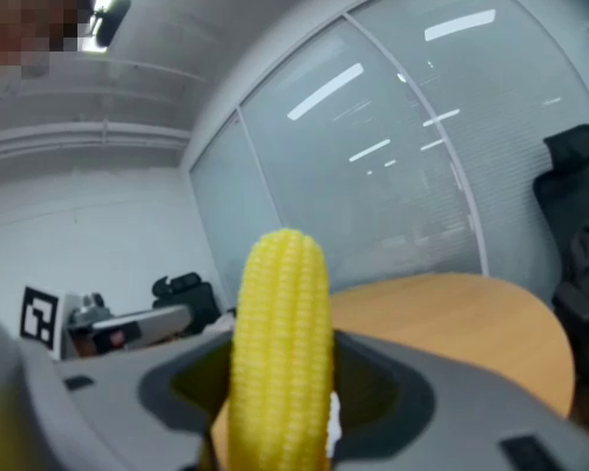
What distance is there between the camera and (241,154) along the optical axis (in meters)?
1.373

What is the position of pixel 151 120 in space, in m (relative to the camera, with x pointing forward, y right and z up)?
(1.784, -1.926, 1.654)

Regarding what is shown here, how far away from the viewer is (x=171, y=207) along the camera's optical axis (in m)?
1.829

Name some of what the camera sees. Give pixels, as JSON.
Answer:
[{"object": "cob", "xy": [278, 374]}]

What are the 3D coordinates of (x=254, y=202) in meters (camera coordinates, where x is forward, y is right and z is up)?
(1.378, -0.320, 0.270)

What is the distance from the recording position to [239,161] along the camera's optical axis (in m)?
1.393

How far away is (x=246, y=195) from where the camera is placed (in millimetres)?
1411

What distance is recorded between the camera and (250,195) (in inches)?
54.81

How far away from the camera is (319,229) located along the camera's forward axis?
3.584 feet

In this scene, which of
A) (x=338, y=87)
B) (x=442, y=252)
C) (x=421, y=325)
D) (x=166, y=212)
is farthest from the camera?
(x=166, y=212)

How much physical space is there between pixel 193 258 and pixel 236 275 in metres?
0.603

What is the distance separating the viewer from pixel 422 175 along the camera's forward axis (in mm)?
725

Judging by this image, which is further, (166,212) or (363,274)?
(166,212)

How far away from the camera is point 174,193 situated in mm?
1902

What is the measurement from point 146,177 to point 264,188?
167.4cm

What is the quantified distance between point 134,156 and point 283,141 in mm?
2045

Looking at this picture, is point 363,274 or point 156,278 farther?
point 156,278

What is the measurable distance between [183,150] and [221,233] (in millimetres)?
1310
